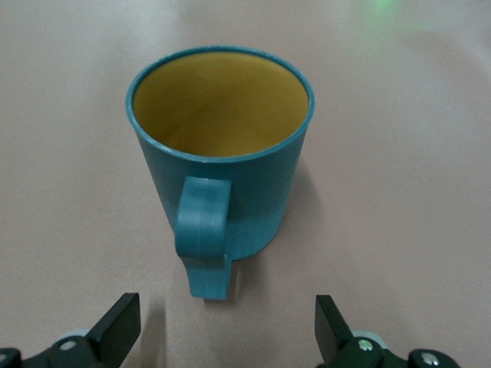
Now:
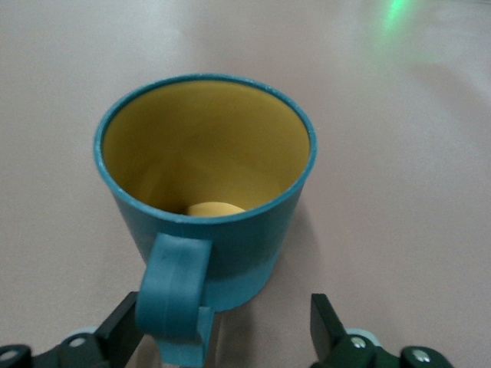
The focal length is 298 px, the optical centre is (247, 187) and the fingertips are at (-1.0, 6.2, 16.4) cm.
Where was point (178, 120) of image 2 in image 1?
[191, 89]
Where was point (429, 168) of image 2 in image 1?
[422, 130]
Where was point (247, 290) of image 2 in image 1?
[259, 238]
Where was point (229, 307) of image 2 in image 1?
[244, 254]
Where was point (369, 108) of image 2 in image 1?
[364, 78]
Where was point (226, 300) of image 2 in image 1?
[242, 246]
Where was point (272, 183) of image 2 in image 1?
[276, 140]
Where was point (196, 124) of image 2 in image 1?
[207, 92]
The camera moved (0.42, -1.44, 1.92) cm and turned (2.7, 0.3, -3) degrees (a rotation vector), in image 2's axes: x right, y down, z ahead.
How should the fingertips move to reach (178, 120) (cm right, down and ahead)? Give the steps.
Match in image 1: (191, 89)
Lens distortion: small
Without the rotation = (191, 89) rotated by (-2.7, -0.3, 3) degrees = (195, 101)
Parallax in y = 101 − 120 = -19 px
Pixels from centre = 101 − 187 = -86 px
Depth = (focal length × move down − pixels from centre × move ahead) / parallax = (298 × (-1.44) − (-86) × 1.92) / (-19) = (-429.12 − (-165.12)) / (-19) = -264 / (-19) = 13.9 cm
Right of the camera = (x − centre x) × depth / focal length = (178 − 247) × 13.9 / 298 = -3.2 cm
Down from the camera = (y − centre y) × depth / focal length = (120 − 187) × 13.9 / 298 = -3.1 cm
From the fingertips = (right, down, depth) − fingertips = (-3.2, -3.1, 13.9) − (-1.0, 6.2, 16.4) = (-2.2, -9.3, -2.5) cm
If I closed now, would that point be between the fingertips? no
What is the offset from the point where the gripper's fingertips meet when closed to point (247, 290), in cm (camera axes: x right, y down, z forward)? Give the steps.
Match in image 1: (259, 238)
Lens distortion: small
Without the rotation = (259, 238) rotated by (-2.7, -0.3, 3) degrees = (254, 253)
Parallax in y = 253 − 290 = -37 px
Pixels from centre = 253 − 187 = 66 px
Depth = (focal length × move down − pixels from centre × move ahead) / parallax = (298 × (-1.44) − 66 × 1.92) / (-37) = (-429.12 − 126.72) / (-37) = -555.84 / (-37) = 15.0 cm
Right of the camera = (x − centre x) × depth / focal length = (247 − 247) × 15.0 / 298 = 0.0 cm
Down from the camera = (y − centre y) × depth / focal length = (290 − 187) × 15.0 / 298 = 5.2 cm
From the fingertips = (right, down, depth) − fingertips = (0.0, 5.2, 15.0) − (-1.0, 6.2, 16.4) = (1.0, -1.0, -1.4) cm
If I closed now, would that point be between the fingertips? maybe
